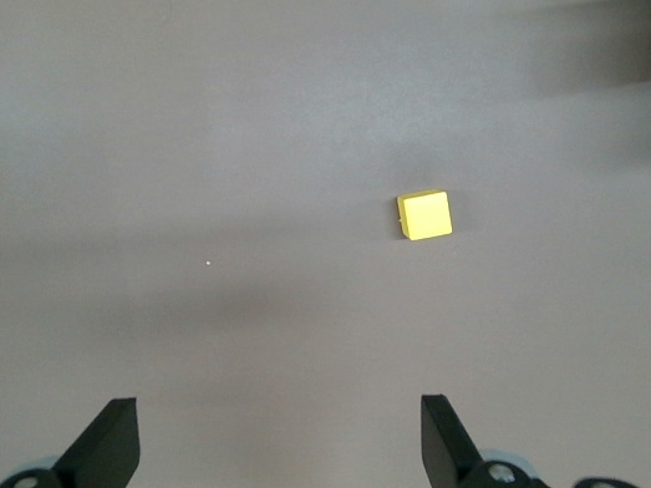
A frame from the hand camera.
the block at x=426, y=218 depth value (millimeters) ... 545
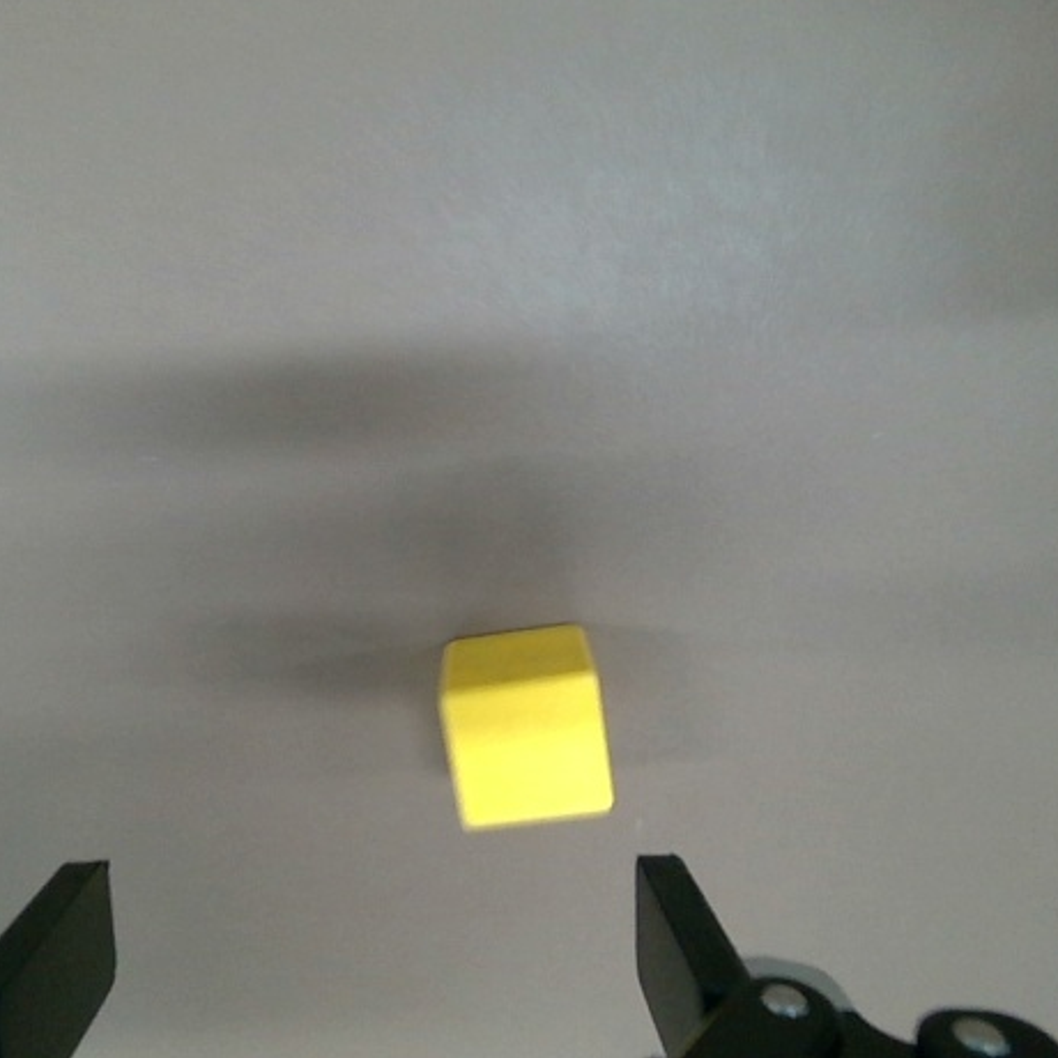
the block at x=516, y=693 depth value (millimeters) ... 269
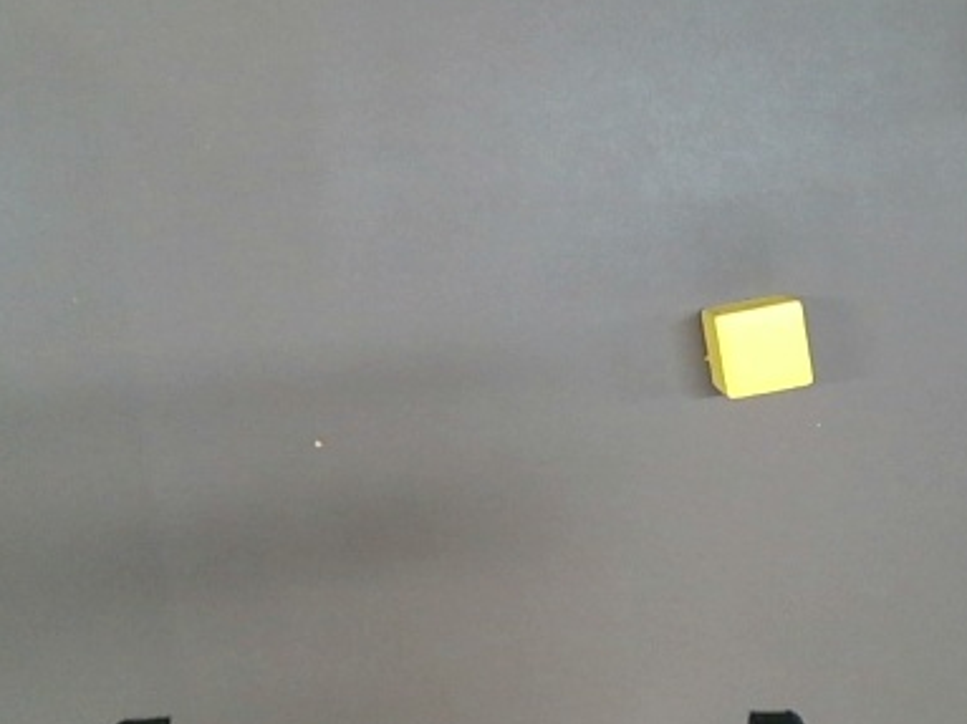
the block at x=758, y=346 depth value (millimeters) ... 544
